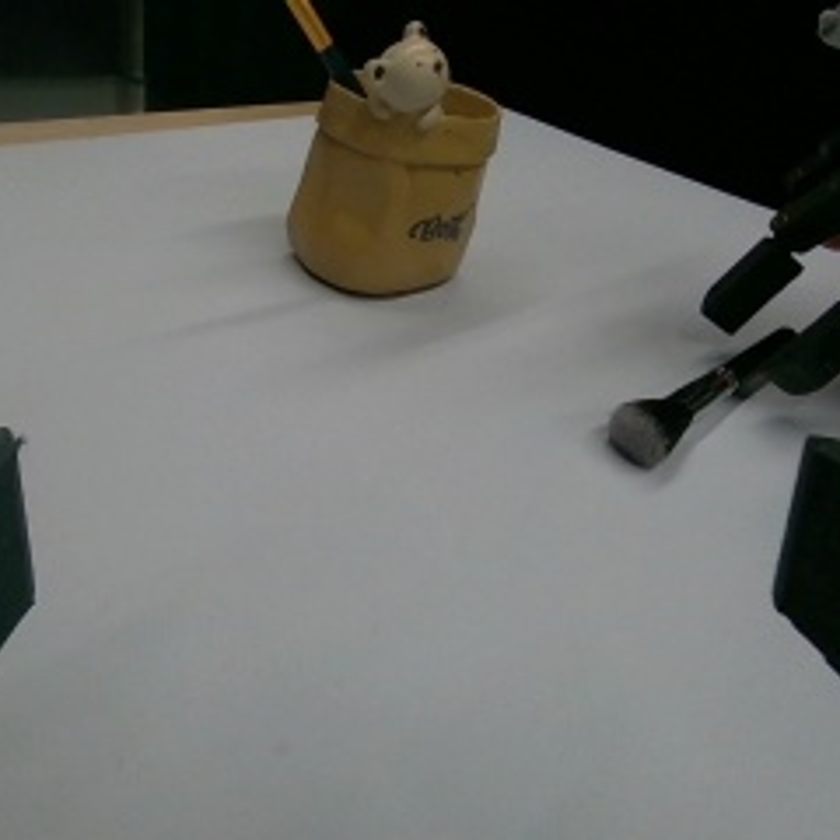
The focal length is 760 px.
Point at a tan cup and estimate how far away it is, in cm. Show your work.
Pixel: (390, 183)
Opposite edges: (362, 291), (409, 116)
Size in pixels = sqrt((409 - 362)^2 + (291 - 116)^2) = 181 px
Physical size ≈ 7.2 cm
Distance = focal length * physical size / size in pixels = 760 * 7.2 / 181 = 30.2 cm
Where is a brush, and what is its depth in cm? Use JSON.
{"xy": [652, 421], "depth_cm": 25.4}
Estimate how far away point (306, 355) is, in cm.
28.6
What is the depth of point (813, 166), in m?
0.311
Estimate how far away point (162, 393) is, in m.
0.252
